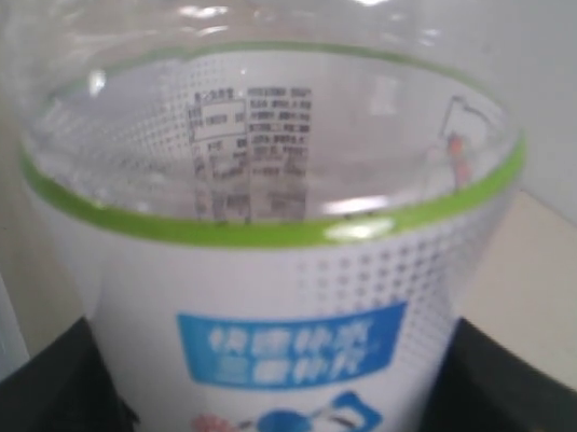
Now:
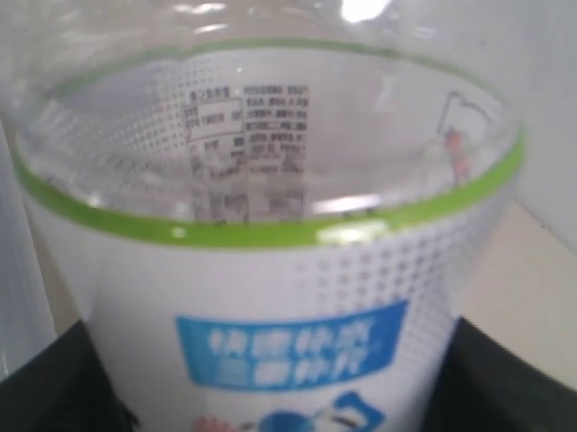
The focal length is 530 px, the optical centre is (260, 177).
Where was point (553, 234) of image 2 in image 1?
[526, 196]
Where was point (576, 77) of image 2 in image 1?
[522, 39]
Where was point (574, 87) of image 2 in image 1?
[522, 49]
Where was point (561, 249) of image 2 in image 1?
[534, 209]
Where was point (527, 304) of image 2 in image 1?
[506, 267]
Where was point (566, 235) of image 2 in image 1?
[538, 195]
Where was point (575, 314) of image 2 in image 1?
[554, 270]
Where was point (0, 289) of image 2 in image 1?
out of view
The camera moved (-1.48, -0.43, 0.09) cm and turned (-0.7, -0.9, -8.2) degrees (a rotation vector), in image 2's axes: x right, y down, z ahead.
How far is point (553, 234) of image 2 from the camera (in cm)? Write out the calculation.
In image 1: (526, 196)
Lens distortion: small
With the camera's turn undone = (526, 196) rotated by (0.7, 0.9, 8.2) degrees = (531, 228)
Shift in x = 531 - 553 = -22 px
Pixels from centre = 531 - 260 = 271 px
Depth = (focal length * move right - pixels from centre * move ahead) / shift = (530 * (-1.48) - 271 * 0.09) / (-22) = (-784.4 - 24.39) / (-22) = -808.79 / (-22) = 36.8 cm
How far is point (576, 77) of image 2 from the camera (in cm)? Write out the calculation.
In image 1: (522, 39)
Lens distortion: small
With the camera's turn undone = (522, 39) rotated by (0.7, 0.9, 8.2) degrees = (551, 71)
Shift in x = 551 - 576 = -25 px
Pixels from centre = 551 - 260 = 291 px
Depth = (focal length * move right - pixels from centre * move ahead) / shift = (530 * (-1.48) - 291 * 0.09) / (-25) = (-784.4 - 26.19) / (-25) = -810.59 / (-25) = 32.4 cm
